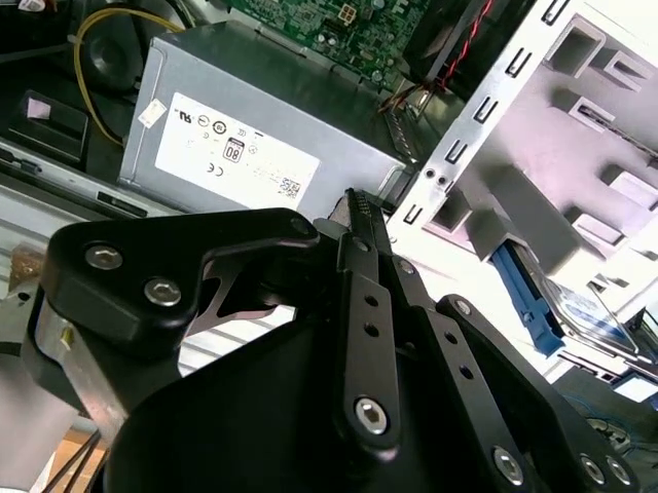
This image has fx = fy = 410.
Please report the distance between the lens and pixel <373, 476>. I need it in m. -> 0.061 m.
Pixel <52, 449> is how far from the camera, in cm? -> 38.9 cm.
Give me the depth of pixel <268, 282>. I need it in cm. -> 10.8 cm.
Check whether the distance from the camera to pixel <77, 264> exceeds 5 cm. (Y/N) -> Y.
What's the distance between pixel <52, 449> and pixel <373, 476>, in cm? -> 45.7 cm.
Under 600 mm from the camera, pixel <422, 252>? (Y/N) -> Y.
